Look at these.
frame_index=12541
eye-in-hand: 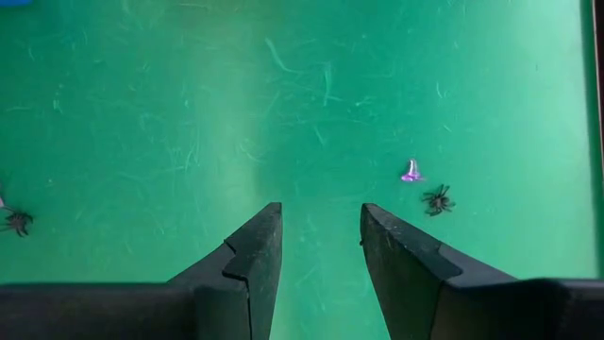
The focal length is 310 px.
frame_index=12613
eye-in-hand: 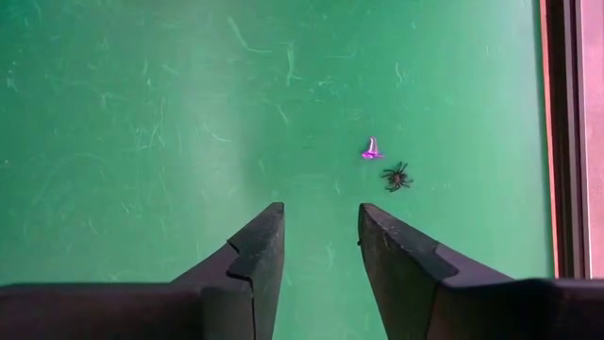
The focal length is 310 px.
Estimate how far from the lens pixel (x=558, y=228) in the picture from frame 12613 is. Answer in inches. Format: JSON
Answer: {"value_in": 13.7}
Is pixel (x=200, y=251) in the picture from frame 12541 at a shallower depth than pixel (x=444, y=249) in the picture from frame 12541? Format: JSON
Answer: {"value": false}
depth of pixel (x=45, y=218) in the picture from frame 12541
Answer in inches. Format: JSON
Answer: {"value_in": 11.6}
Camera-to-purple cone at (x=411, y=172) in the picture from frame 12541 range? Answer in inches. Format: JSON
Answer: {"value_in": 12.1}
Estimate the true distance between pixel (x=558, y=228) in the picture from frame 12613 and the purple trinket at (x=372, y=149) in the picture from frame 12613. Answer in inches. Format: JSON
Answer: {"value_in": 9.4}
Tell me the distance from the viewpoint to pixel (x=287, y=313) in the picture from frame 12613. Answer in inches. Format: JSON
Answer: {"value_in": 13.0}
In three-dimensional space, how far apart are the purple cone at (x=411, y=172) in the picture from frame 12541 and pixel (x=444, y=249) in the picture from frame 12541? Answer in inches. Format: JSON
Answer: {"value_in": 9.8}
